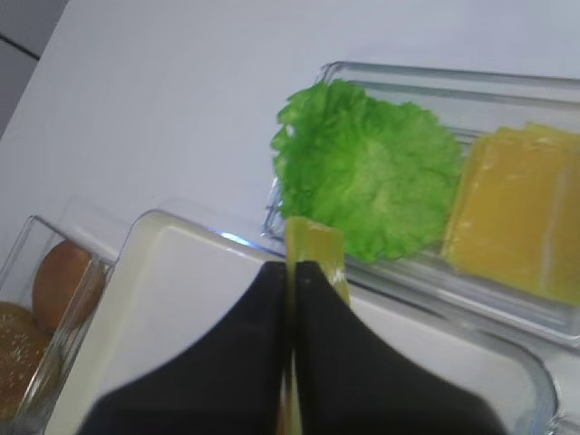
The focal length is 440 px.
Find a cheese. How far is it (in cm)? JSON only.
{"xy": [512, 236], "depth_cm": 24.5}
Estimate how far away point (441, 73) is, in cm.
34.2
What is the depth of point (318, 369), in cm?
6.6
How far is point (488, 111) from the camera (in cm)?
28.4
